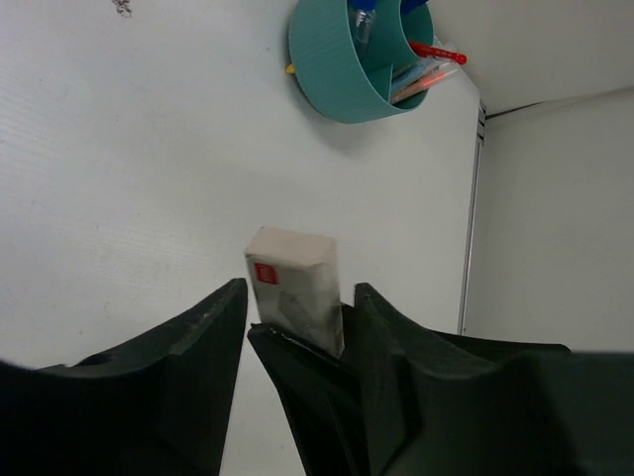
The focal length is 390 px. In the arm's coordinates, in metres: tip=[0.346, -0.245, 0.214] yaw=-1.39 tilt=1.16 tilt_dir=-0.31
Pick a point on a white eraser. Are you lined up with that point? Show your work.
White eraser: at (294, 288)
Spot straight below the gripper: (112, 276)
Gap right in the picture: about -0.016 m (measured parallel to the ground, though from here the point appears right of the landing spot)
Gap up in the picture: about 0.001 m
Picture right, in the arm's axes = (cos(yaw), sin(yaw)) = (cos(-1.39), sin(-1.39)) = (0.180, -0.984)
Picture up, in the arm's axes = (-sin(yaw), cos(yaw)) = (0.984, 0.180)
Move = gap right * picture right + gap up * picture up = -0.016 * (0.180, -0.984) + 0.001 * (0.984, 0.180) = (-0.002, 0.016) m
Target = tip + move = (0.346, -0.245) + (-0.002, 0.016) = (0.344, -0.229) m
Length of the move = sqrt((-0.002)^2 + 0.016^2) = 0.016 m
Lined up (within 0.02 m)? 0.016 < 0.02, so yes
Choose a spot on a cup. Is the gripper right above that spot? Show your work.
Cup: at (347, 60)
Spot straight below the gripper: (112, 276)
Gap right in the picture: about 0.156 m
Gap up in the picture: about 0.189 m
Picture right, in the arm's axes = (cos(yaw), sin(yaw)) = (cos(-1.39), sin(-1.39)) = (0.180, -0.984)
Picture up, in the arm's axes = (-sin(yaw), cos(yaw)) = (0.984, 0.180)
Move = gap right * picture right + gap up * picture up = 0.156 * (0.180, -0.984) + 0.189 * (0.984, 0.180) = (0.214, -0.119) m
Target = tip + move = (0.346, -0.245) + (0.214, -0.119) = (0.560, -0.364) m
Length of the move = sqrt(0.214^2 + (-0.119)^2) = 0.245 m
Lined up (within 0.02 m)? 0.245 >= 0.02, so no
